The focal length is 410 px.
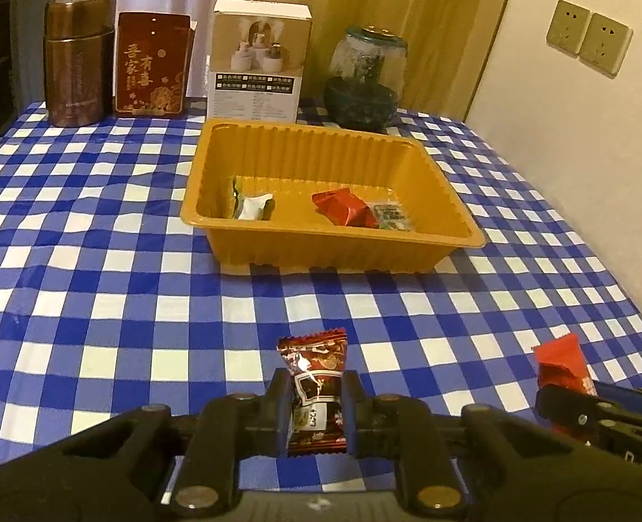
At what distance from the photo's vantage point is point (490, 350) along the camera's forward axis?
0.351 m

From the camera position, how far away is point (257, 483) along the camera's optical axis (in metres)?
0.229

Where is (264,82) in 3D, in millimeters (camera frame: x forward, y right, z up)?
(540, -79, 251)

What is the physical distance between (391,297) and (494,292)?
0.127 m

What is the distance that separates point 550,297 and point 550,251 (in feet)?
0.355

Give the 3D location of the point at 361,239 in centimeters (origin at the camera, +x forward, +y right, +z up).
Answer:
(35.4, 3.4, 1.9)

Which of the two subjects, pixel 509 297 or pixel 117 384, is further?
pixel 509 297

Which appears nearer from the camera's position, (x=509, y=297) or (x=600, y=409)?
(x=600, y=409)

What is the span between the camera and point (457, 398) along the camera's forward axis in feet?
1.000

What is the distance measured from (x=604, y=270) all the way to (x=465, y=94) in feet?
1.553

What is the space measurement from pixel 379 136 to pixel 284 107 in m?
0.160

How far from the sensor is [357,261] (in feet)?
1.261

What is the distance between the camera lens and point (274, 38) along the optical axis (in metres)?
0.497

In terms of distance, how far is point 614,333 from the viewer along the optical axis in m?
0.402

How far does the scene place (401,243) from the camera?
36.3 centimetres

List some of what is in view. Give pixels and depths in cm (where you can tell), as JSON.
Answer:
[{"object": "red packet", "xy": [342, 207], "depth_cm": 42.7}, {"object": "white carton", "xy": [257, 59], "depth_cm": 51.4}, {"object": "orange plastic tray", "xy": [329, 252], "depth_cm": 36.8}, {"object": "dark red-brown candy packet", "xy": [315, 370], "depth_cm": 15.3}, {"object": "red box", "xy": [152, 65], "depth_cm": 51.3}, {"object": "glass jar", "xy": [366, 76]}]

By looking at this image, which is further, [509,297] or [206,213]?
[509,297]

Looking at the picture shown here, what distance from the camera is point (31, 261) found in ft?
1.036
